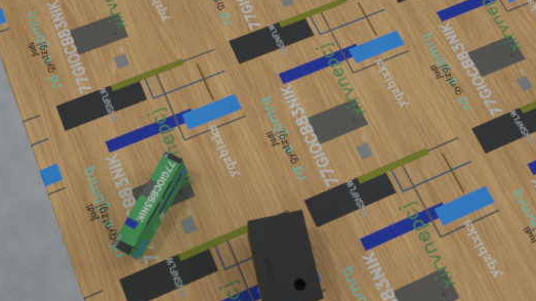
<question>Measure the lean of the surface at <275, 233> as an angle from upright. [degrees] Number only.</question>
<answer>90</answer>
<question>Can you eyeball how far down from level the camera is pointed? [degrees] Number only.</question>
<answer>71</answer>
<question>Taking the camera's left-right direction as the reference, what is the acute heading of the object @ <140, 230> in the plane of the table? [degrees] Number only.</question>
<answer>64</answer>
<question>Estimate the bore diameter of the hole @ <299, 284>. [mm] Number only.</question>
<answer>11</answer>
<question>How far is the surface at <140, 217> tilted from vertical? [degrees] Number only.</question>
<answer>89</answer>
